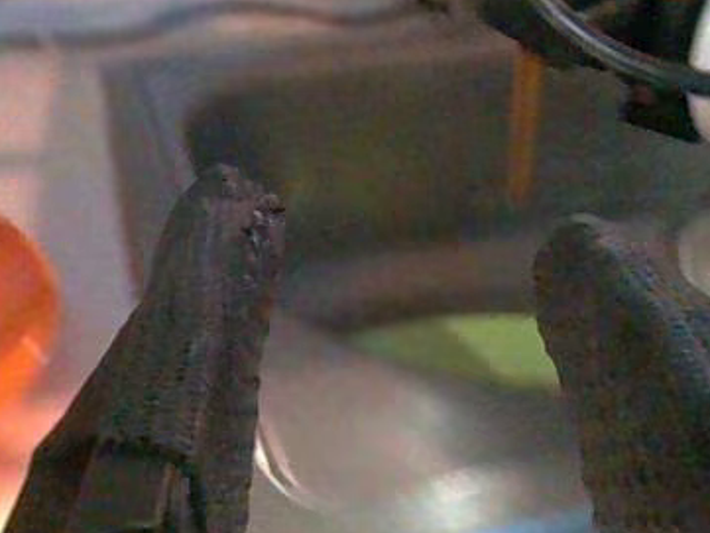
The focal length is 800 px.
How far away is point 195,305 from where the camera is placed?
0.249 feet

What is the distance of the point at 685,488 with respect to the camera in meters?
0.069

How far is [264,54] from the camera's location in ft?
1.693

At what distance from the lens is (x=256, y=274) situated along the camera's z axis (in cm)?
9.1

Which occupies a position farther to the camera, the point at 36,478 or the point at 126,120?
the point at 126,120

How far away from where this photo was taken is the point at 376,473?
0.185m

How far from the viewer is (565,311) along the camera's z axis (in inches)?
3.92

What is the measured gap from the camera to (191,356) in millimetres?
70

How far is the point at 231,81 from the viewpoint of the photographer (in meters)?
0.480

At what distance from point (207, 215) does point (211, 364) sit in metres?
0.029

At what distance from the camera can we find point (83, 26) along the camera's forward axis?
0.533m

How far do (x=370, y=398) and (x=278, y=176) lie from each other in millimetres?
327

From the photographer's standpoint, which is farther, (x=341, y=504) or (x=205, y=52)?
(x=205, y=52)

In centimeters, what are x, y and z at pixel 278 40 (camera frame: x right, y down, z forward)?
(-5.4, -15.7, 54.6)

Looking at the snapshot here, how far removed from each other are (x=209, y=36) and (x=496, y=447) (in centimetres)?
43.0

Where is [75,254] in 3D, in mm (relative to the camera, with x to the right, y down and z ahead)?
(-100, -4, 283)

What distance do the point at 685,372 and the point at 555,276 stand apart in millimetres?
33

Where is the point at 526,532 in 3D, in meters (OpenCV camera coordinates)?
(0.035, 0.055, 0.170)

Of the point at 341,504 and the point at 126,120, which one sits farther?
the point at 126,120

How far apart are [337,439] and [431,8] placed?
461 mm

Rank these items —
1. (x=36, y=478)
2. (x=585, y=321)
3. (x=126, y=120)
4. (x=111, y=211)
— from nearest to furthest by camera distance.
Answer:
(x=36, y=478), (x=585, y=321), (x=111, y=211), (x=126, y=120)

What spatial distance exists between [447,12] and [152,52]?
216 millimetres

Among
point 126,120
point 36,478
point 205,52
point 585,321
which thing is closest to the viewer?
point 36,478
